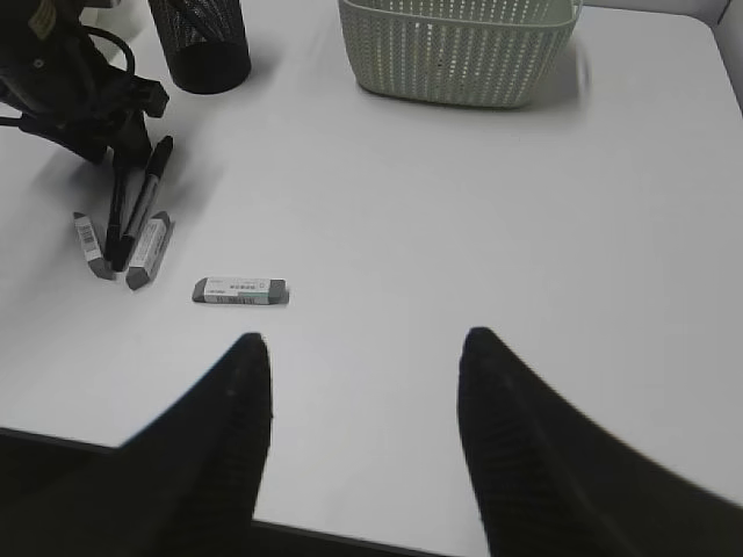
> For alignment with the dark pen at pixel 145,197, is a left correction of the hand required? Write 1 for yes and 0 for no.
1
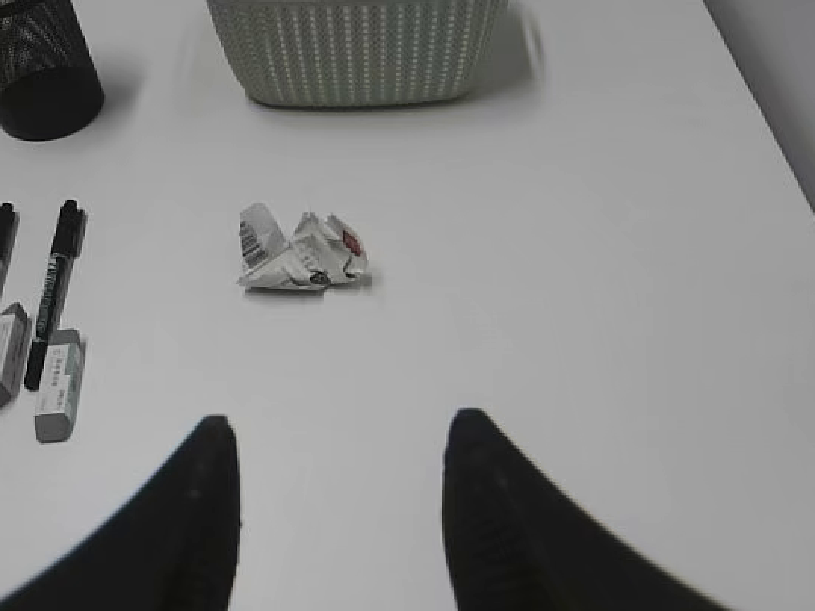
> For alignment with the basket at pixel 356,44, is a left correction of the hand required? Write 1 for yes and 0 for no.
0
